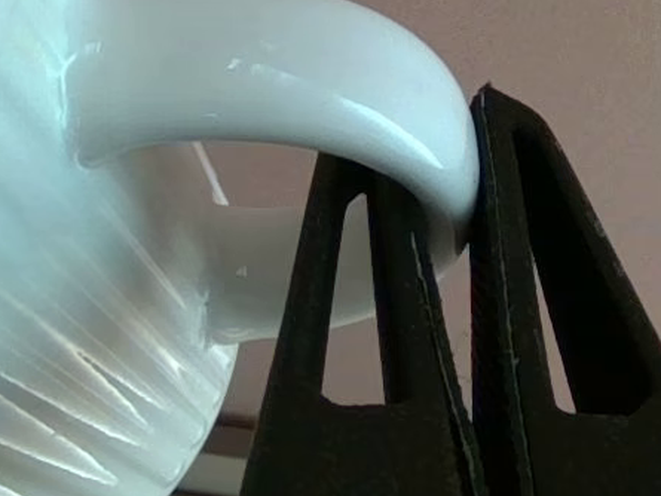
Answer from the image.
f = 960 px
[request] Range to point <642, 265>?
[reply] The depth is 35.0 cm.
[request] Let me know the depth of point <522, 36>.
[reply] It's 27.9 cm away.
[request] Point <615, 453> further away than point <649, 235>?
[reply] No.
[request] How do point <235, 282> and point <547, 92> compare, which is closer to the camera?
[reply] The nearer one is point <235, 282>.
[request] Given 10 cm, is point <642, 141> nearer the camera than that?
[reply] No.
